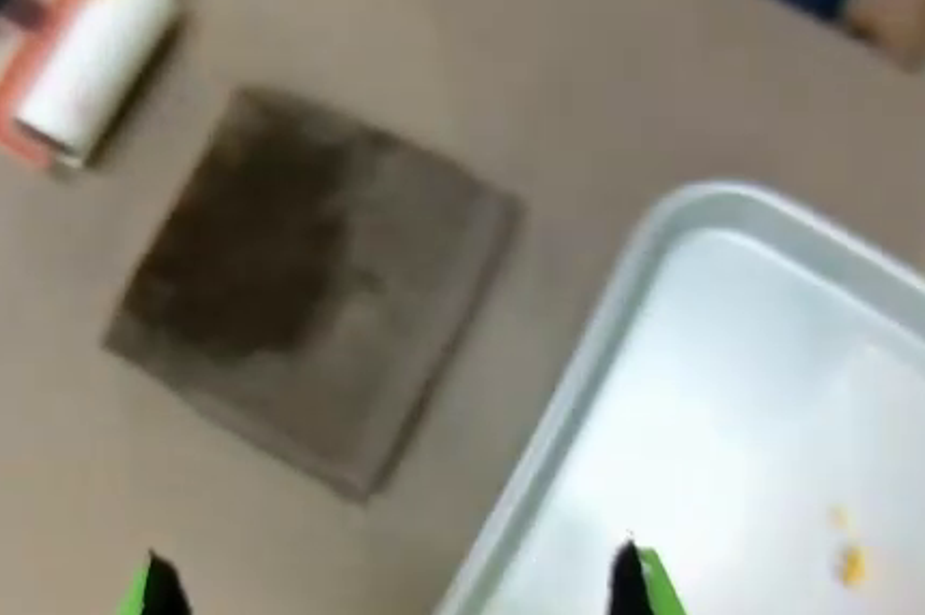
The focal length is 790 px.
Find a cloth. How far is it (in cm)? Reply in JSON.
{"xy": [312, 287], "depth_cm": 37.5}
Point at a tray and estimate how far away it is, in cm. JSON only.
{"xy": [756, 452], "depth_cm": 32.7}
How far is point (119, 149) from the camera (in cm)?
42.5
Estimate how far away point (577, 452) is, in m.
0.342
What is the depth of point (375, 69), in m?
0.400
